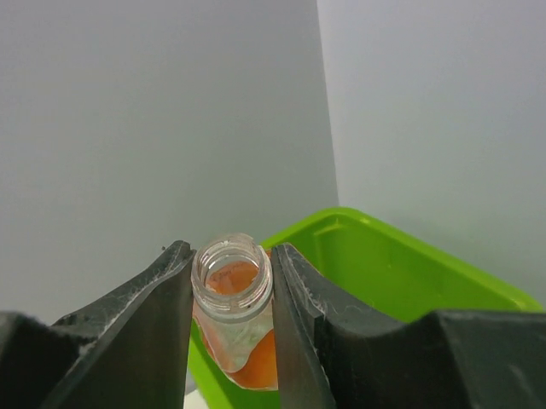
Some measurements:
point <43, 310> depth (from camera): 21 inches
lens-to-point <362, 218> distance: 21 inches
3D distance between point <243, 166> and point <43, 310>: 15 inches
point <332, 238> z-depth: 23 inches
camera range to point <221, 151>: 23 inches
